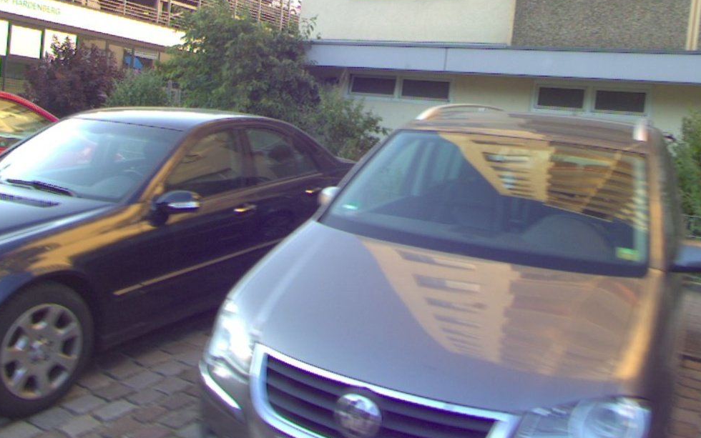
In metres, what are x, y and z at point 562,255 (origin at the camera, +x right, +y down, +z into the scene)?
(0.90, 0.14, 3.05)

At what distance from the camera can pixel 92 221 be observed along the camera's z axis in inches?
145

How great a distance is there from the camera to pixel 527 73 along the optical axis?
1176 centimetres

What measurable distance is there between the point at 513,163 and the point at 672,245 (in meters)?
0.86

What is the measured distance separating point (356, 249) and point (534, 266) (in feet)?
2.45

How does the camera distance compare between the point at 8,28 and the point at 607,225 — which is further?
the point at 8,28

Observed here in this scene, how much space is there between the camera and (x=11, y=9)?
2961cm

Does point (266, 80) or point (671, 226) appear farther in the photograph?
point (266, 80)

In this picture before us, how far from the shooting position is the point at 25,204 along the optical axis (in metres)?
3.85

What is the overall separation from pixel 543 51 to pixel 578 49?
1.84 ft

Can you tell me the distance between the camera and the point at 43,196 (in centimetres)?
401

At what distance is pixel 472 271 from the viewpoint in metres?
2.81

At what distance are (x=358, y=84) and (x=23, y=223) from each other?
11.5 meters

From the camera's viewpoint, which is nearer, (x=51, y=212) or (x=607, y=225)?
(x=51, y=212)

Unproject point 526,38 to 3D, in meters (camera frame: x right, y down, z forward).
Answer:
(3.02, -3.00, 12.03)

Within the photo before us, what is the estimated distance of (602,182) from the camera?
4.07m

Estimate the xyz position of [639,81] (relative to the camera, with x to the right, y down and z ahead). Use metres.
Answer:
(4.41, -2.04, 10.85)

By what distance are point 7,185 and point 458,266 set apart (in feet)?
9.58

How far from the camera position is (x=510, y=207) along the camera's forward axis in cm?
413

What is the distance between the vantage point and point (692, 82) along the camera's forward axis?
34.4 ft

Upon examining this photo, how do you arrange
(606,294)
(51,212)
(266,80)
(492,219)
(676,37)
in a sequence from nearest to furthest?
(606,294)
(51,212)
(492,219)
(676,37)
(266,80)

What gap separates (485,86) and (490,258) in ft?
34.6

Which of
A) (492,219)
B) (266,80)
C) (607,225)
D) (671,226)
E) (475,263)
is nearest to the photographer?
(475,263)
